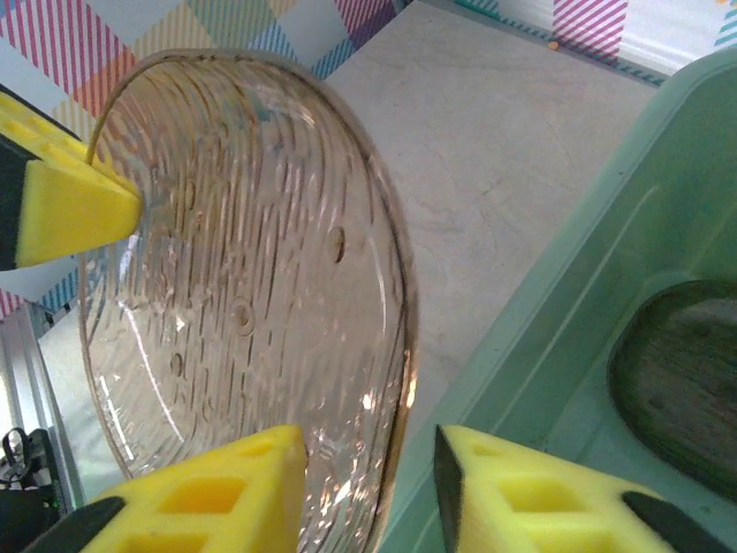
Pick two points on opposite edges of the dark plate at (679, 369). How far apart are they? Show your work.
Actual size ≈ 12.2 cm
Edge pixels: (671, 286), (671, 464)
Apparent size = 464 - 286 = 178 px
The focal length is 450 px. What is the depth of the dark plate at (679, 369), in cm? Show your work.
Depth = focal length * actual size / apparent size = 450 * 12.2 / 178 = 30.8 cm
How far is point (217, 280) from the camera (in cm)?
15.4
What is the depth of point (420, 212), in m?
0.475
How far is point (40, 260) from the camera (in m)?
0.140
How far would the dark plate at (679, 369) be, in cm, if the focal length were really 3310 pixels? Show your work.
Depth = focal length * actual size / apparent size = 3310 * 12.2 / 178 = 226.9 cm
